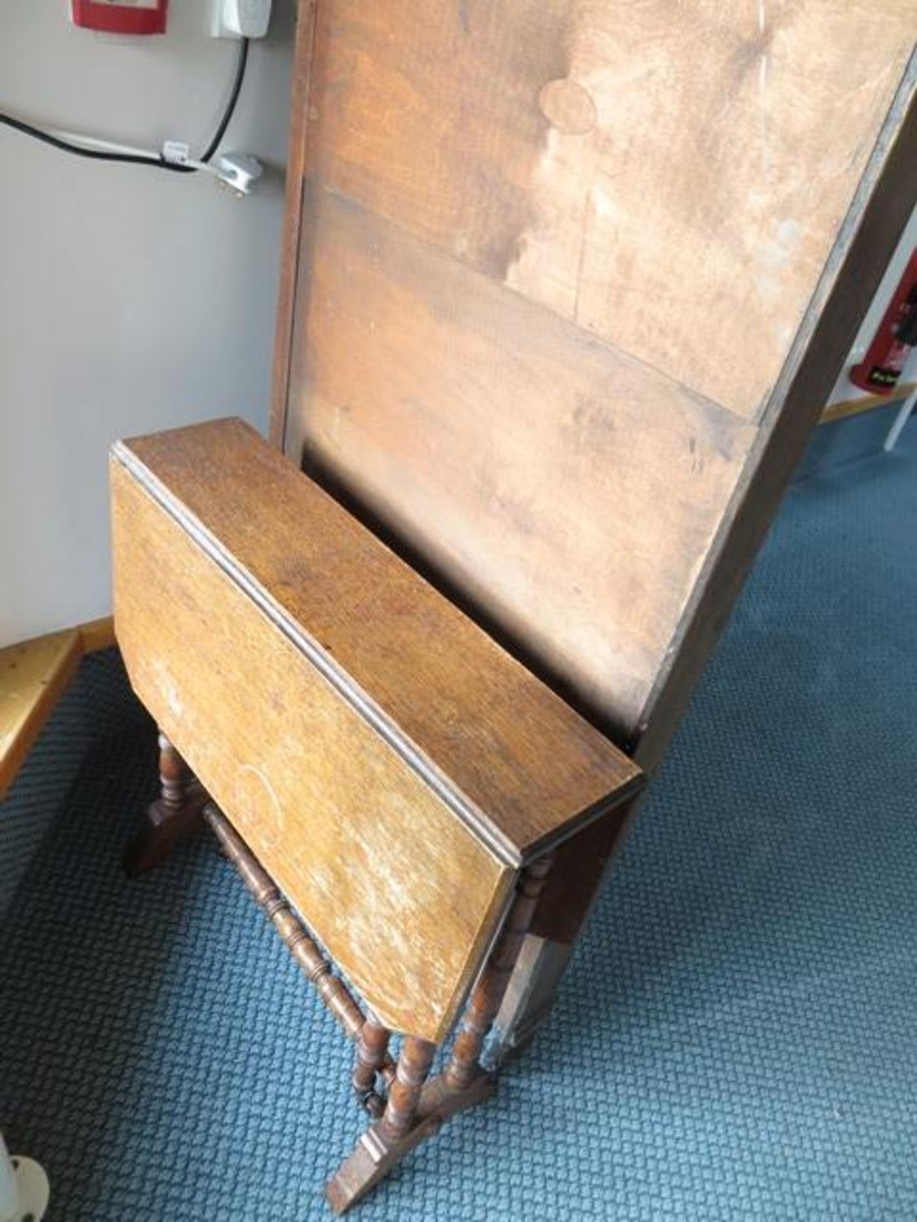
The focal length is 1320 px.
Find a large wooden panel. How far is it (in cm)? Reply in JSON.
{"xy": [302, 778], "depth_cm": 125.7}
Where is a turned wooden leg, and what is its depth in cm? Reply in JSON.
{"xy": [416, 1061], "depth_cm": 133.2}
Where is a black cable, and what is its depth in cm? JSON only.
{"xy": [230, 103], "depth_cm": 140.9}
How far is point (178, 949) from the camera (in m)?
1.65
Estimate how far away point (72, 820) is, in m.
1.75
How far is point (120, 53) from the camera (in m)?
1.33
